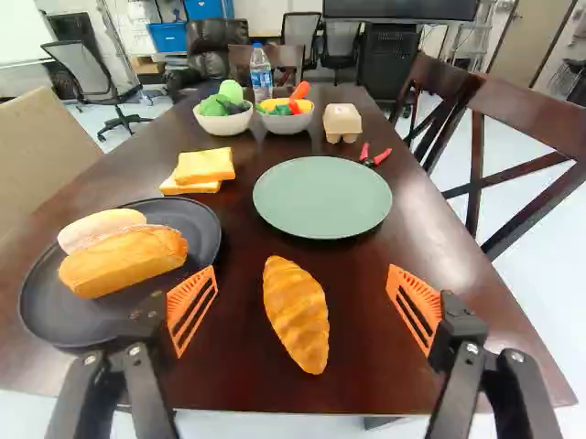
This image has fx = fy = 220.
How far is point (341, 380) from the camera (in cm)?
21.4
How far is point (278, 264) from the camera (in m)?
0.27
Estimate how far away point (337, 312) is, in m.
0.26
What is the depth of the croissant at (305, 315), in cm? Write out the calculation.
True span ~ 6.5 cm
Edges: (266, 315), (328, 315)
Apparent span = 328 - 266 = 62 px
Distance = focal length * true span / apparent span = 220 * 6.5 / 62 = 23.1 cm
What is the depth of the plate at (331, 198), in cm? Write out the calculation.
True span ~ 25.4 cm
Edges: (253, 198), (391, 198)
Apparent span = 391 - 253 = 138 px
Distance = focal length * true span / apparent span = 220 * 25.4 / 138 = 40.5 cm
